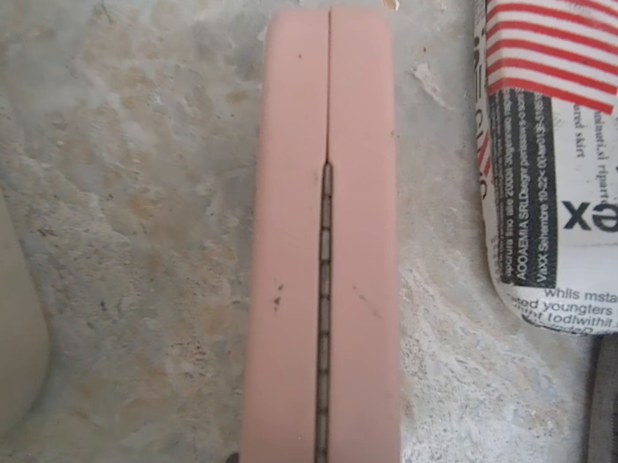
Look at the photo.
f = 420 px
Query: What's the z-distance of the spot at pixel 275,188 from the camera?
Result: 0.085 m.
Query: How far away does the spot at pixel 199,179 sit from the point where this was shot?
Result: 0.157 m.
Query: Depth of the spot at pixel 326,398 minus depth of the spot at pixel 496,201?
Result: -0.087 m.
